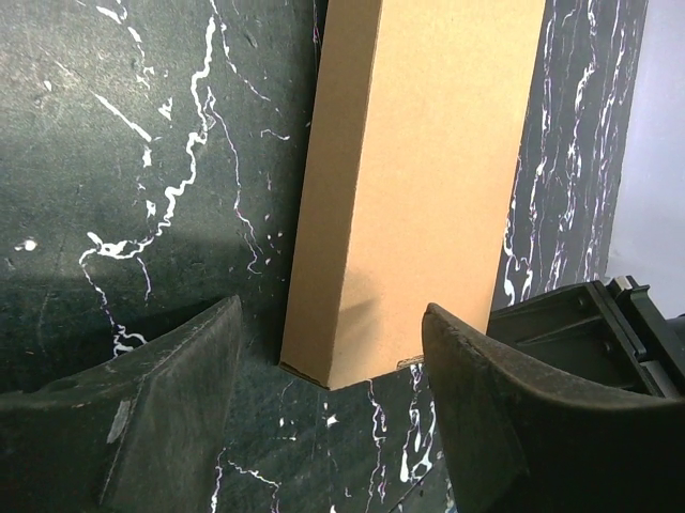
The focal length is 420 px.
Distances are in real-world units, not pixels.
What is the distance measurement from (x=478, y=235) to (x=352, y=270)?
0.308 ft

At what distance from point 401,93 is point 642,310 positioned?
0.186 m

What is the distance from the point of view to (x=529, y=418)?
65 mm

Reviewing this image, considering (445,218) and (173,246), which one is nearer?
(173,246)

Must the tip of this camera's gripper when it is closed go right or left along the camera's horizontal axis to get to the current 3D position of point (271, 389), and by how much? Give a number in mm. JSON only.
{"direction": "left", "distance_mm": 24}

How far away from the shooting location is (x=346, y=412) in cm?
21.3

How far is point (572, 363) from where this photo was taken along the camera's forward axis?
0.768ft

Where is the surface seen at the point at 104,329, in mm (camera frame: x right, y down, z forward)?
(-67, 20, 120)

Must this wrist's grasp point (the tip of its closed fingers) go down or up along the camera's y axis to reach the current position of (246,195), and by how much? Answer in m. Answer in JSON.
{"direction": "up", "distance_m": 0.041}

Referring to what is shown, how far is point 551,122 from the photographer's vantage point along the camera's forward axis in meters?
0.355

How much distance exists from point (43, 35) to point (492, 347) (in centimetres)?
13.0

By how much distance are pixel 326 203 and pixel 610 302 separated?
18.7 cm

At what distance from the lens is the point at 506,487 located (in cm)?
7.5

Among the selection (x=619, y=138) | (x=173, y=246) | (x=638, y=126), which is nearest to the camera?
(x=173, y=246)

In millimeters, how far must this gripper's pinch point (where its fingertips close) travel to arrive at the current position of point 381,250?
31

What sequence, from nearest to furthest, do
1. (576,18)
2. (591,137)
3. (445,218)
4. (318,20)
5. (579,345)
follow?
(318,20), (445,218), (579,345), (576,18), (591,137)

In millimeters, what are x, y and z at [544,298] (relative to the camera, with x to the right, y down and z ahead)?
(126, 24, 252)

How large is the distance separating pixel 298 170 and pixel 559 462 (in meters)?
0.130

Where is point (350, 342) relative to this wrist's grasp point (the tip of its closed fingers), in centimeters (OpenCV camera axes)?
(0.8, 1.2, 0.5)

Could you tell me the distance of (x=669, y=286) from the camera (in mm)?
631

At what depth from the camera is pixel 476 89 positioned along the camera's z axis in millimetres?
188

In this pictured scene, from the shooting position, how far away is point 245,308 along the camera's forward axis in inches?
6.12

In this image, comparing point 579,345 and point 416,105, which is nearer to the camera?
point 416,105

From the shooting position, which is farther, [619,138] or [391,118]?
[619,138]

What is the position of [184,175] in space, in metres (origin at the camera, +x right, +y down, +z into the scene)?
(-0.047, -0.026, 0.130)

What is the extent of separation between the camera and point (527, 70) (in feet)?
0.725

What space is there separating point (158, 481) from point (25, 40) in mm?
102
